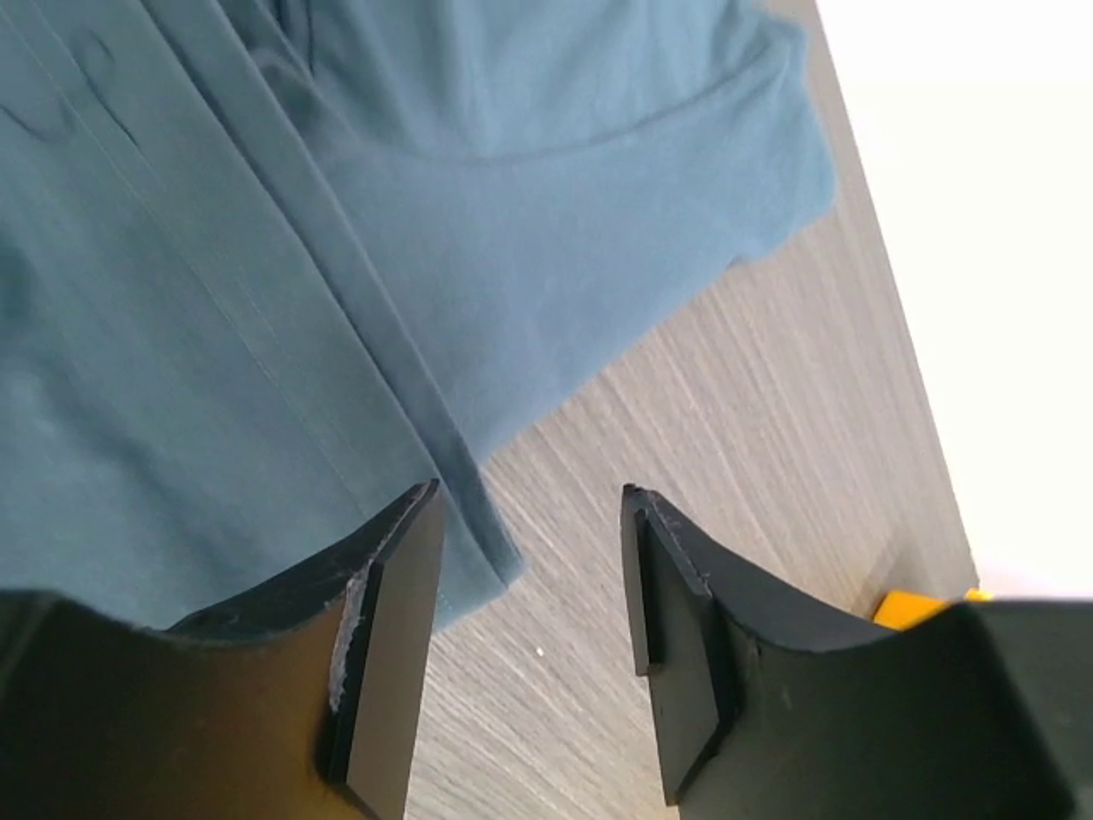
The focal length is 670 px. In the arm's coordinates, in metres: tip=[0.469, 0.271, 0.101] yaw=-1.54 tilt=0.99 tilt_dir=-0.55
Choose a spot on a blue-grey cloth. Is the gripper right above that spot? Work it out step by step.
Blue-grey cloth: at (325, 243)
Going straight down, the gripper lands at: (376, 446)
Error right in the picture ≈ -0.022 m
Error up in the picture ≈ 0.059 m
Picture right, in the arm's axes = (cos(yaw), sin(yaw)) = (cos(-1.54), sin(-1.54)) = (0.031, -1.000)
Picture up, in the arm's axes = (-sin(yaw), cos(yaw)) = (1.000, 0.031)
Move = error right · picture right + error up · picture up = -0.022 · (0.031, -1.000) + 0.059 · (1.000, 0.031) = (0.058, 0.024) m
Target = tip + move = (0.469, 0.271) + (0.058, 0.024) = (0.527, 0.295) m
Length of the move = √(0.058² + 0.024²) = 0.063 m
Lined up (within 0.02 m)? 0.063 ≥ 0.02, so no
